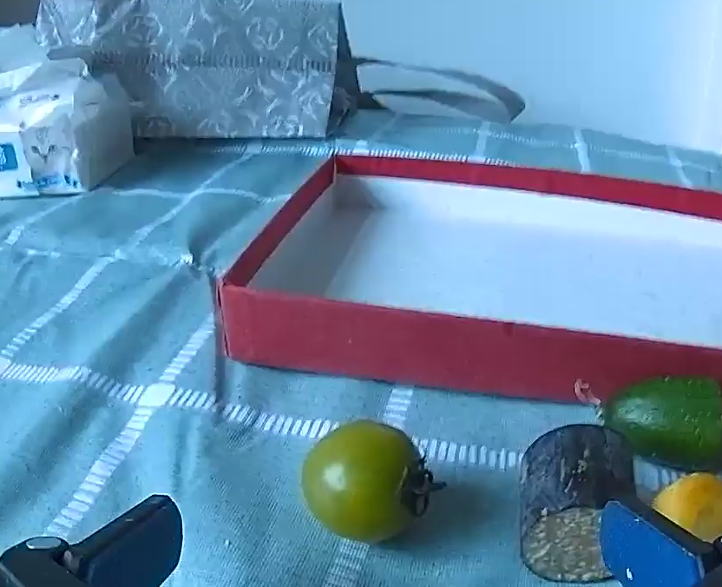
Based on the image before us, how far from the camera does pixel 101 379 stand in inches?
9.71

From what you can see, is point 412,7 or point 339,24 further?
point 412,7

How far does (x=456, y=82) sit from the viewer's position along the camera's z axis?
1.995 ft

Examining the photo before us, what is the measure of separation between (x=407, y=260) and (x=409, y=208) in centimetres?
6.8

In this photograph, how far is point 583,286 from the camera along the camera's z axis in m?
0.316

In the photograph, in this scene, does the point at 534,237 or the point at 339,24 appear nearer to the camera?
the point at 534,237

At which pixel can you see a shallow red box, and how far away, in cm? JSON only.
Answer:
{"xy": [470, 335], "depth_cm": 22.6}

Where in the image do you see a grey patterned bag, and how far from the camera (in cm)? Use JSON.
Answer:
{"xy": [227, 62], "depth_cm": 52.5}

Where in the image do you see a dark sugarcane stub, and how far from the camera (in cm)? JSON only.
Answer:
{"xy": [574, 502], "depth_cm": 15.3}

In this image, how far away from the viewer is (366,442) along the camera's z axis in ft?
0.570

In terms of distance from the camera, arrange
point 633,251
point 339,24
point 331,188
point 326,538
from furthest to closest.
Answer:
point 339,24 > point 331,188 > point 633,251 > point 326,538

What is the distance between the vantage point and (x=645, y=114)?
72.5 centimetres

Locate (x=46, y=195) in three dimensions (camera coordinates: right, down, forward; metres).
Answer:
(-0.237, -0.077, 0.448)

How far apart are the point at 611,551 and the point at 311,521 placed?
9.8 cm

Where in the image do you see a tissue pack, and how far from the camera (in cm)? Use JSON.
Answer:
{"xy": [32, 131], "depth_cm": 41.6}

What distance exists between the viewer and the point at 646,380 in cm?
21.1

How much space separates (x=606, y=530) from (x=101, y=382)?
0.651 ft

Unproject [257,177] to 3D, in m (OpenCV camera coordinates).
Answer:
(-0.074, -0.083, 0.457)

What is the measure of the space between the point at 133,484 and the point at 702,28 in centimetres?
76.7

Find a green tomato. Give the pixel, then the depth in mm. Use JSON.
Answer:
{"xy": [364, 480], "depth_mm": 167}

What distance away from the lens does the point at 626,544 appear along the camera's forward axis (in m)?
0.114

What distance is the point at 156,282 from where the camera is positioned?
0.320 meters
